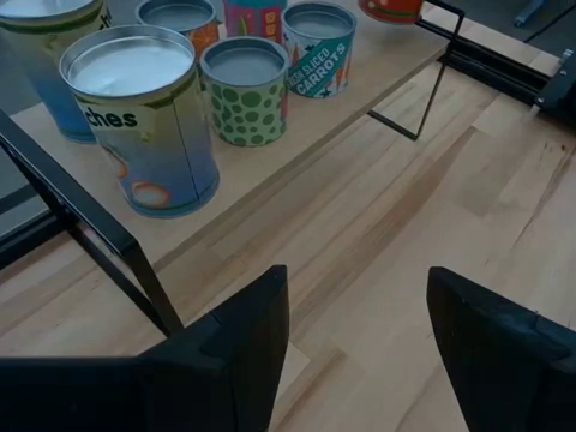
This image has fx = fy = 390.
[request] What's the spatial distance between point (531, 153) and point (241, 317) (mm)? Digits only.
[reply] 592
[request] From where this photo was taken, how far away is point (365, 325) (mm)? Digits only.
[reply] 380
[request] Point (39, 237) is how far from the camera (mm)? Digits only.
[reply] 435
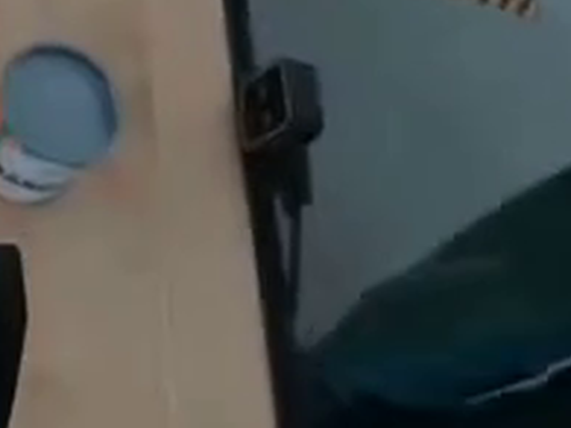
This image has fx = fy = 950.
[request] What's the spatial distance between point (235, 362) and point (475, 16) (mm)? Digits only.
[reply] 1918
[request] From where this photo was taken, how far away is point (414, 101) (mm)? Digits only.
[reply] 2054
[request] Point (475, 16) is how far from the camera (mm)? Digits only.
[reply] 2292
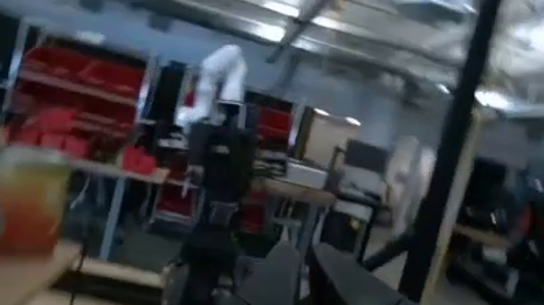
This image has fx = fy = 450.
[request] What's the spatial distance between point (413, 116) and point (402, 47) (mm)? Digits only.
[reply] 805
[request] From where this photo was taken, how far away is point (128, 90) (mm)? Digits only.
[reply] 4580
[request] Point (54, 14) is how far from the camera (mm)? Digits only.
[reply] 4731
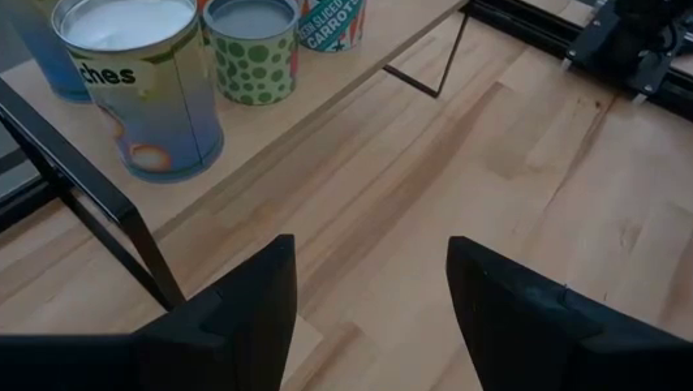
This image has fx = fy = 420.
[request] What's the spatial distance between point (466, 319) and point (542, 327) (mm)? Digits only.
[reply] 28
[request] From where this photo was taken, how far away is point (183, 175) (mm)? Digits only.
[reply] 261
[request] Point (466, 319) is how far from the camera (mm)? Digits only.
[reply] 94
